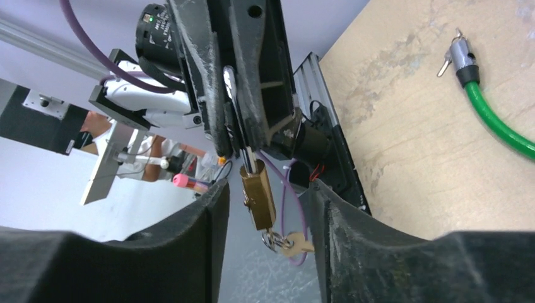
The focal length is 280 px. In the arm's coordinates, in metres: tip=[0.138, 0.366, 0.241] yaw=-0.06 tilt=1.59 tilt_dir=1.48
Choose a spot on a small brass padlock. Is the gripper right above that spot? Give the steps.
Small brass padlock: at (258, 201)
Where the gripper would land: (482, 262)
Offset right in the picture: about 0.013 m (measured in the arm's xy plane; from this camera angle, the point appears left of the landing spot)
Offset up in the picture: about -0.022 m (measured in the arm's xy plane; from this camera angle, the point appears above the landing spot)
Picture right, in the arm's axes = (cos(yaw), sin(yaw)) = (cos(-0.06), sin(-0.06)) = (0.998, -0.060)
Picture up, in the arm's axes = (-sin(yaw), cos(yaw)) = (0.060, 0.998)
Move = offset right * picture right + offset up * picture up = 0.013 * (0.998, -0.060) + (-0.022) * (0.060, 0.998) = (0.012, -0.023) m
Target = tip + move = (0.138, 0.366) + (0.012, -0.023) = (0.150, 0.343) m
Distance to move = sqrt(0.012^2 + (-0.023)^2) = 0.026 m
Lined up (within 0.02 m)? 0.026 >= 0.02, so no
